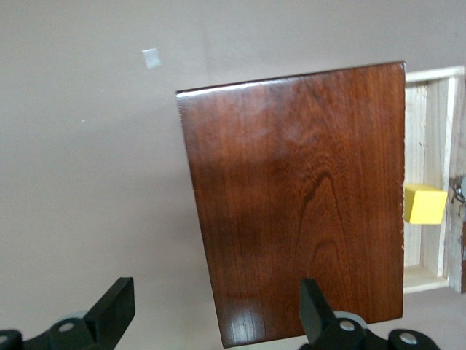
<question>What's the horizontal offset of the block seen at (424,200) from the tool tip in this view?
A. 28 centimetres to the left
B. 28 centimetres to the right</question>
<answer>B</answer>
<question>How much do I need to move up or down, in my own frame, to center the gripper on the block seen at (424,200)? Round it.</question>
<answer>1 centimetre up</answer>
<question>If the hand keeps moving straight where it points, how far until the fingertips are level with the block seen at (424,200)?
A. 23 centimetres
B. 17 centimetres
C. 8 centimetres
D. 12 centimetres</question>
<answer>A</answer>
